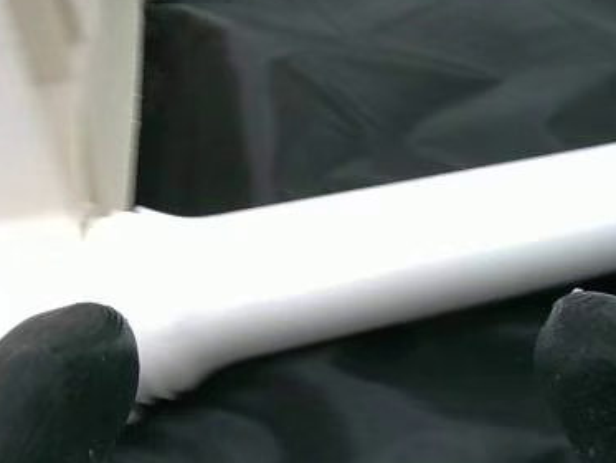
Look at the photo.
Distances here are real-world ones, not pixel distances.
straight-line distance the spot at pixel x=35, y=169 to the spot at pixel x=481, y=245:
0.10m
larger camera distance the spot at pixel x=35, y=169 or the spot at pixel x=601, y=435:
The spot at pixel x=35, y=169
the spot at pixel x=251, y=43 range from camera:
0.37m
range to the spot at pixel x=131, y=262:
0.14m
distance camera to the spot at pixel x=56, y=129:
0.14m
